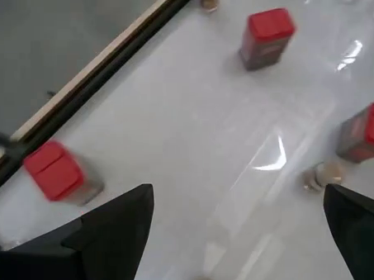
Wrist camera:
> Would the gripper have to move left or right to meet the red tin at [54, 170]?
left
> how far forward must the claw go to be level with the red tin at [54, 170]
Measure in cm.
18.3 cm
